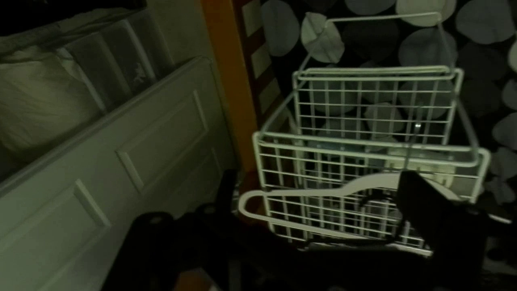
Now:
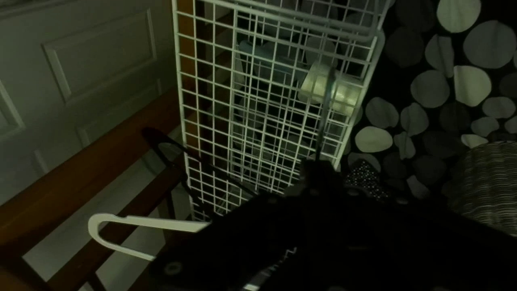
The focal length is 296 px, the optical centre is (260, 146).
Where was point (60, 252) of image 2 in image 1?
out of view
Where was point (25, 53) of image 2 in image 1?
[103, 162]
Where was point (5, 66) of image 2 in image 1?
[90, 178]
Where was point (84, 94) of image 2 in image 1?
[154, 181]
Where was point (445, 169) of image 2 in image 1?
out of view
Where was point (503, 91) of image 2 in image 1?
out of view
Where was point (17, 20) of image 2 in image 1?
[94, 137]
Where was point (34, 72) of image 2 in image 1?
[112, 176]
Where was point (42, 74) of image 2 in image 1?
[118, 175]
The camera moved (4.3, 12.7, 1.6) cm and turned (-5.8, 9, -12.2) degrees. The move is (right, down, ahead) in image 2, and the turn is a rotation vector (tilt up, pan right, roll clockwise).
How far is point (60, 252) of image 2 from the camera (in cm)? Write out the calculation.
Same point in image 1: out of view, so can't triangulate
Estimated depth ≈ 135.0 cm
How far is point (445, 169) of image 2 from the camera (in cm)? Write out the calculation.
Same point in image 1: out of view, so can't triangulate
Estimated depth ≈ 71.5 cm
